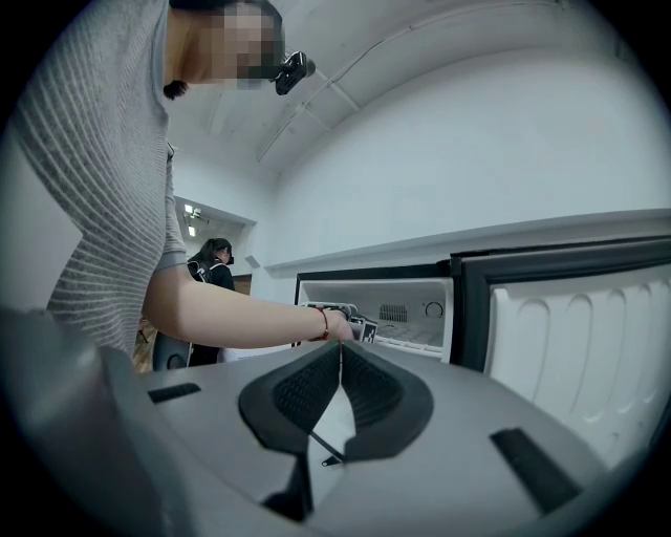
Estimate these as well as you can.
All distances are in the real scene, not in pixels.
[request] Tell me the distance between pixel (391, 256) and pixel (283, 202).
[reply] About 1.78 m
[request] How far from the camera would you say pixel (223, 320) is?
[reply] About 0.17 m
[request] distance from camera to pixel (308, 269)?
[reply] About 1.63 m
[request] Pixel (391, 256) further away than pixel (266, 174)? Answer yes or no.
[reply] No
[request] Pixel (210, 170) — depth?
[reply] About 1.77 m
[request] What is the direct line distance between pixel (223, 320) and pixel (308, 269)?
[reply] About 1.47 m
